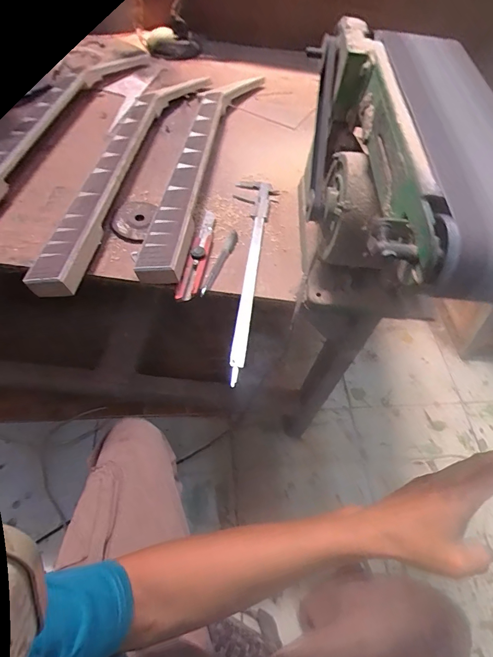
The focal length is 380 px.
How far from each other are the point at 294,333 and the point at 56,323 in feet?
2.688

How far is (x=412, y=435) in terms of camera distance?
1203 millimetres

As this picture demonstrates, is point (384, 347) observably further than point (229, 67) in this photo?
Yes

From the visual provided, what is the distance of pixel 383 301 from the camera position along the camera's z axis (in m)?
0.567

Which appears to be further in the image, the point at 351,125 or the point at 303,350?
the point at 303,350

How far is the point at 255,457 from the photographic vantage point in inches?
45.00

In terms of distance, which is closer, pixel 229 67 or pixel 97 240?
pixel 97 240

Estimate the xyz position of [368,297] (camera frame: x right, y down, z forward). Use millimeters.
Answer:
(182, -45, 564)

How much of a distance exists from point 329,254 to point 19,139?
1.881 feet

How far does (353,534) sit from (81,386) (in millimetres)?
796

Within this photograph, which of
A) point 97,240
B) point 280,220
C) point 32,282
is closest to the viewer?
point 32,282

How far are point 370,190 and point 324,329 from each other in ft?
1.228

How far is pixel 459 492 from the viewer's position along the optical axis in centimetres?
36.0

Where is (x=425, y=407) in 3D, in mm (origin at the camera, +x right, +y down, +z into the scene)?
(606, 267, 1280)

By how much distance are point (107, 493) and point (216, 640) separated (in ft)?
0.844

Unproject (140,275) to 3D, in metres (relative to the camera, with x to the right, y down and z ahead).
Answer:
(-0.153, -0.076, 0.546)

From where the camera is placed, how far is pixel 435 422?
1.247m

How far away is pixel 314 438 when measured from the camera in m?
1.178

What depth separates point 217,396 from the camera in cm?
108.0

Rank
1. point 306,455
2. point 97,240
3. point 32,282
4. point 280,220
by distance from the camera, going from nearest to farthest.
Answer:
1. point 32,282
2. point 97,240
3. point 280,220
4. point 306,455

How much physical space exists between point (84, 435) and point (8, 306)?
0.559 m

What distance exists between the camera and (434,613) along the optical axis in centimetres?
53.3

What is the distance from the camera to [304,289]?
57.1 centimetres
